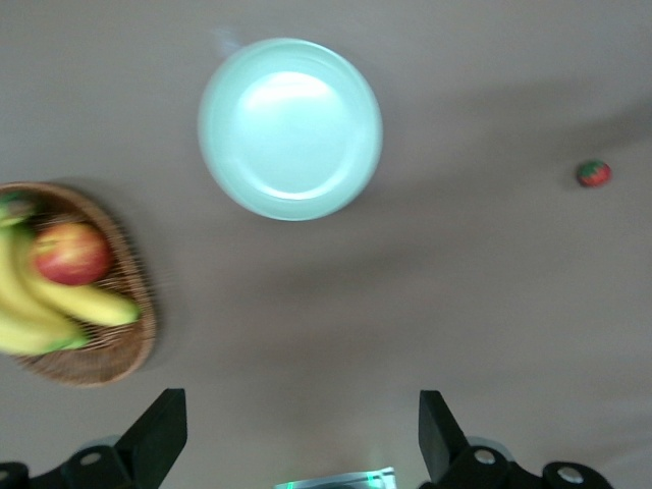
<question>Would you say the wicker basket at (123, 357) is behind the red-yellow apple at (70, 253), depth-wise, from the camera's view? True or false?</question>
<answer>true</answer>
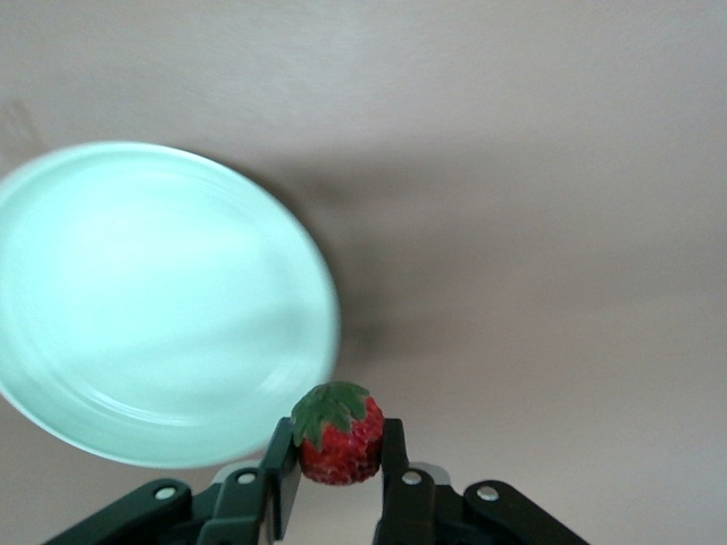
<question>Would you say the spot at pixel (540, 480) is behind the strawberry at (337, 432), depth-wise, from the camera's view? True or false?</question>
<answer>true</answer>
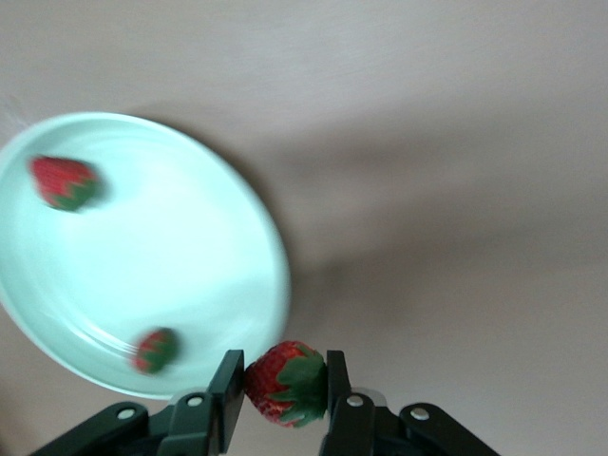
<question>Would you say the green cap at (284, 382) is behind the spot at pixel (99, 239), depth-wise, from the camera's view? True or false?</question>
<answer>false</answer>
